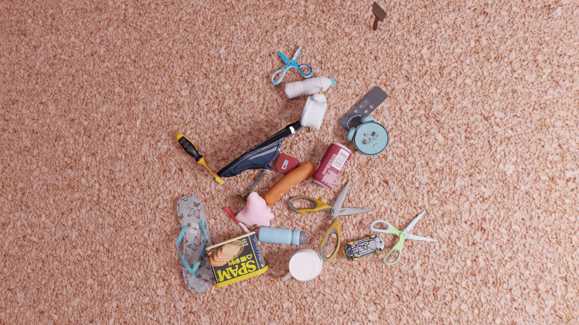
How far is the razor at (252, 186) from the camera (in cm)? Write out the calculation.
Edge pixels: (265, 170), (242, 201)
True size across the line of sight ≈ 10.7 cm
Apparent size = √((265 - 242)² + (201 - 170)²) = 39 px
Focal length ≈ 420 px
Distance = focal length · true size / apparent size = 420 · 10.7 / 39 = 115.2 cm
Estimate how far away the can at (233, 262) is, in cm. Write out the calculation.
Edge pixels: (211, 266), (261, 249)
True size across the line of sight ≈ 13.8 cm
Apparent size = √((261 - 211)² + (266 - 249)²) = 53 px
Distance = focal length · true size / apparent size = 420 · 13.8 / 53 = 109.4 cm
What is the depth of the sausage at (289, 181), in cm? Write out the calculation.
Edge pixels: (265, 200), (313, 163)
True size across the line of sight ≈ 16.1 cm
Apparent size = √((313 - 265)² + (200 - 163)²) = 61 px
Distance = focal length · true size / apparent size = 420 · 16.1 / 61 = 110.9 cm
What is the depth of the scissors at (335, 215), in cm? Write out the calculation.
Edge pixels: (292, 197), (332, 259)
True size across the line of sight ≈ 18.9 cm
Apparent size = √((332 - 292)² + (259 - 197)²) = 74 px
Distance = focal length · true size / apparent size = 420 · 18.9 / 74 = 107.3 cm
